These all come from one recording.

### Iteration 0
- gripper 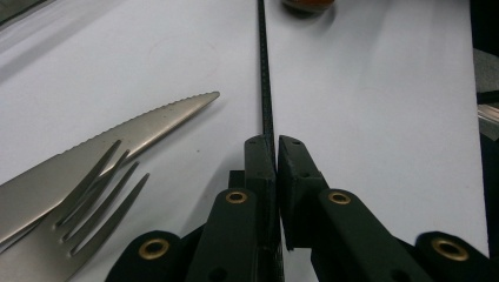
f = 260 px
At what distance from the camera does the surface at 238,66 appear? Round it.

approx. 0.15m

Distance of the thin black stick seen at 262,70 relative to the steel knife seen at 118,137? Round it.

approx. 0.08m


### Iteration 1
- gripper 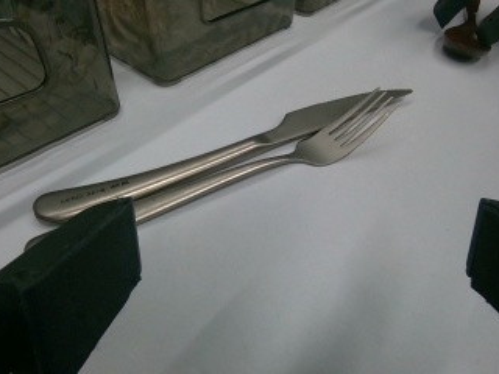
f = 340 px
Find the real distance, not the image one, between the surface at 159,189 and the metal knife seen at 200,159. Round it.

approx. 0.03m

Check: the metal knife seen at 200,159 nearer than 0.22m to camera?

yes

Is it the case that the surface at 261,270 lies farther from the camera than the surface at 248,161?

no


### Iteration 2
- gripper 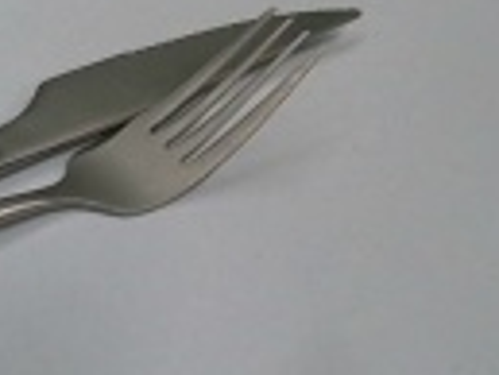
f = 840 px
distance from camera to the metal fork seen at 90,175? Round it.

approx. 0.18m

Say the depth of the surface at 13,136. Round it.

approx. 0.18m

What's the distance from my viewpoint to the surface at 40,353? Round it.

approx. 0.15m

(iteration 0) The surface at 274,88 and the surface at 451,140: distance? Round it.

approx. 0.10m

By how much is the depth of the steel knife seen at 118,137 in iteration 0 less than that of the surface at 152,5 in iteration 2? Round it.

0.14m


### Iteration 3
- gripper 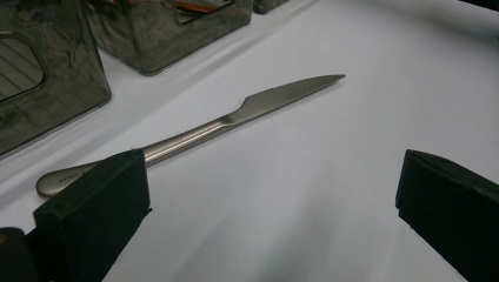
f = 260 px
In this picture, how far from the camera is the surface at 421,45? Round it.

approx. 0.31m

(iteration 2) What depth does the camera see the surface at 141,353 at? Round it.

approx. 0.16m

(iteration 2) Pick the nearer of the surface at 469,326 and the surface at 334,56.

the surface at 469,326

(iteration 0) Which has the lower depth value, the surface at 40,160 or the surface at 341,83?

the surface at 40,160

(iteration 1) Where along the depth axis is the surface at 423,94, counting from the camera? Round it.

approx. 0.24m

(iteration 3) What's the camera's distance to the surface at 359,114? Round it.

approx. 0.21m

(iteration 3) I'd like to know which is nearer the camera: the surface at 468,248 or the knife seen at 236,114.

the surface at 468,248

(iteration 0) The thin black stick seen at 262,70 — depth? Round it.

approx. 0.15m

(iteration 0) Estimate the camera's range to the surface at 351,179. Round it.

approx. 0.12m

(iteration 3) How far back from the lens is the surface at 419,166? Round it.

approx. 0.07m

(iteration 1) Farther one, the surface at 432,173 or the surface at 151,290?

the surface at 432,173

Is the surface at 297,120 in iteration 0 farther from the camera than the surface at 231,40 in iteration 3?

no

